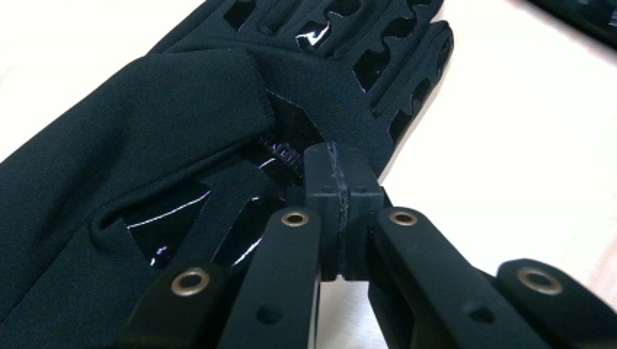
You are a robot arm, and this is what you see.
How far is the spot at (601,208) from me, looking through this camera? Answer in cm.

12.2

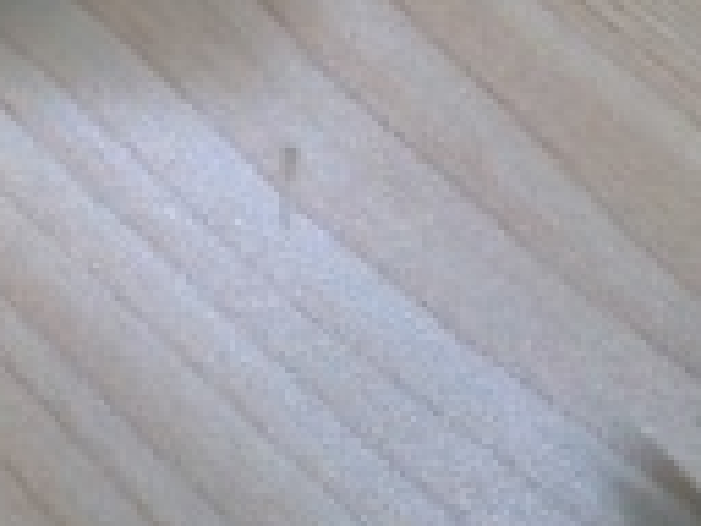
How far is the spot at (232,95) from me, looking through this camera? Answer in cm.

12.7

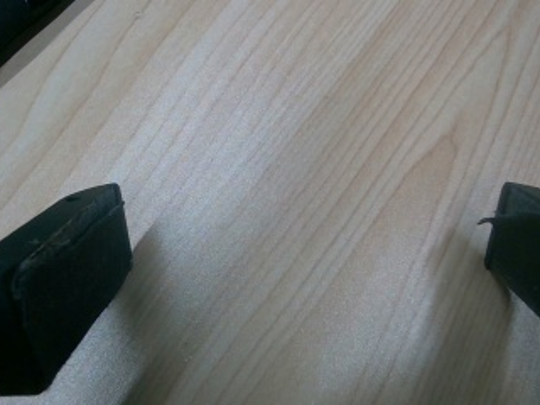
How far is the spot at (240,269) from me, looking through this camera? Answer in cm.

9.8

